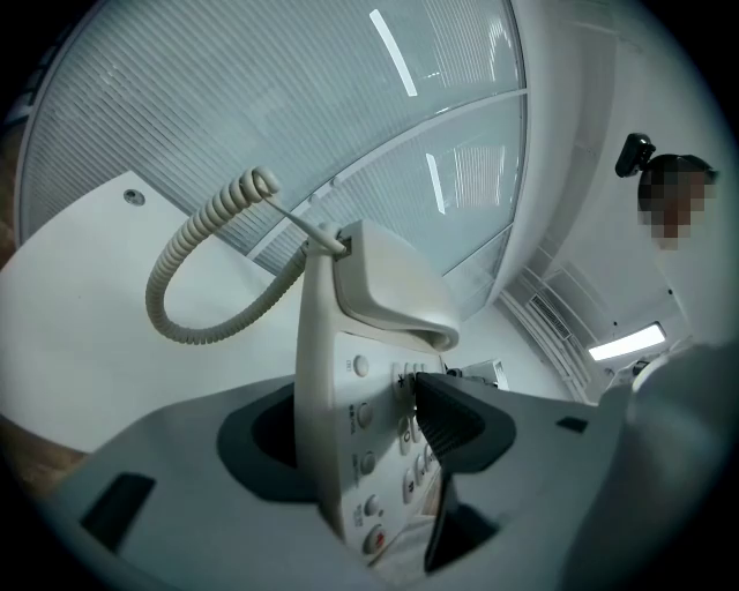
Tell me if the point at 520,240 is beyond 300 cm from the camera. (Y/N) N
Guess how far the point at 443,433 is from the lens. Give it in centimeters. 6 cm
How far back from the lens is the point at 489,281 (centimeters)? 203 cm
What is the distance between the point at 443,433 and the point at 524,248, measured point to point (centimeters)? 278 cm
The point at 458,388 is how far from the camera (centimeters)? 6 cm
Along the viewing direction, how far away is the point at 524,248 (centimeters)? 185 cm
